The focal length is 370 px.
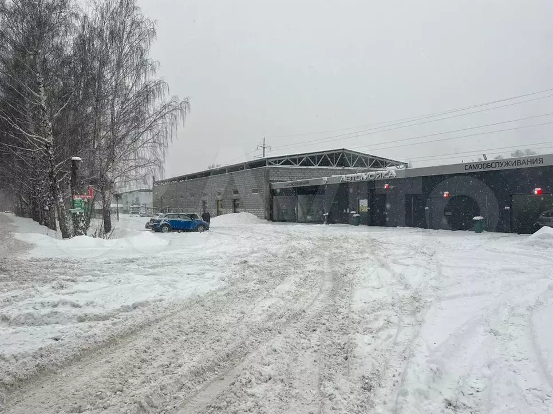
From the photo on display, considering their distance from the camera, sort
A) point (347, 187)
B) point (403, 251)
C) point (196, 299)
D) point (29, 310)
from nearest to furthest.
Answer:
point (29, 310), point (196, 299), point (403, 251), point (347, 187)

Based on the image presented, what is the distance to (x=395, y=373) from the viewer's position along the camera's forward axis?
368cm

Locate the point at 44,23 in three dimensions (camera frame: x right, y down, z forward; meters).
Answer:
(-8.74, -6.93, 13.67)

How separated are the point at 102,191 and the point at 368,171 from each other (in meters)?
28.4

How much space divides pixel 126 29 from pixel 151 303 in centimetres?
1651

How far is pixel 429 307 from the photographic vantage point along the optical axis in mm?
5837

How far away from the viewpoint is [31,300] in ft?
18.6

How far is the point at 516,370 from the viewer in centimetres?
363

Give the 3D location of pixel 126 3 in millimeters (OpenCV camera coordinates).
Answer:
(-7298, -9913, 17652)

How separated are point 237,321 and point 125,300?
2.02m

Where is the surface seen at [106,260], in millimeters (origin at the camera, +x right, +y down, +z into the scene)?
(-4524, 1425, 9740)

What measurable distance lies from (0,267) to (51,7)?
10666 mm

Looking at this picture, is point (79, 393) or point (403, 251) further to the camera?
point (403, 251)

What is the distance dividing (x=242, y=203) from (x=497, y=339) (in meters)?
34.0

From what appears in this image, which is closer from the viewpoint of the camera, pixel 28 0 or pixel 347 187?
pixel 28 0

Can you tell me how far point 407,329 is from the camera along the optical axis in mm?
4897

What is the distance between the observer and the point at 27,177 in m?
22.5

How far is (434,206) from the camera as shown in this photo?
21091mm

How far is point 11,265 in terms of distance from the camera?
905 centimetres

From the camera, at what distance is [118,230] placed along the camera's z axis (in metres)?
19.3

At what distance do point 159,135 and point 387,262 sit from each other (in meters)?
14.1

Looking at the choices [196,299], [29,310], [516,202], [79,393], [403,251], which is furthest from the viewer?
[516,202]

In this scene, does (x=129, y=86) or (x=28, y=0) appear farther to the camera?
(x=129, y=86)
